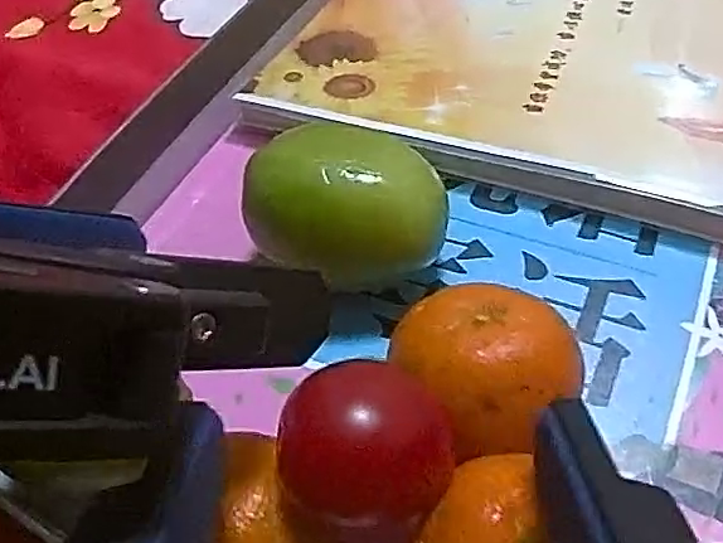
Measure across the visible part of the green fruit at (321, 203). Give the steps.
True size ≈ 5.2 cm
Edges: (244, 191), (446, 225)
Size in pixels = √((446 - 244)² + (225 - 191)²) = 205 px
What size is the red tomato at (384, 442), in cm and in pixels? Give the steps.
True size ≈ 3.1 cm
Edges: (277, 442), (451, 442)
Size in pixels = 451 - 277 = 174 px
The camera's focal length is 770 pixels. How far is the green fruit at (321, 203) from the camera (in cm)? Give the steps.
Distance = focal length × true size / size in pixels = 770 × 5.2 / 205 = 19.5 cm
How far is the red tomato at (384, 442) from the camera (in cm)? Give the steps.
Distance = focal length × true size / size in pixels = 770 × 3.1 / 174 = 13.7 cm
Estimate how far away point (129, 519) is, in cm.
8.7
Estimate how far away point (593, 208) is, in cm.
21.9
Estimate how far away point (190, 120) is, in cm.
24.5
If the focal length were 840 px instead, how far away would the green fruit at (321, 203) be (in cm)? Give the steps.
Distance = focal length × true size / size in pixels = 840 × 5.2 / 205 = 21.3 cm
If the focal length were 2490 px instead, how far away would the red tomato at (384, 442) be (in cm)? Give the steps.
Distance = focal length × true size / size in pixels = 2490 × 3.1 / 174 = 44.4 cm
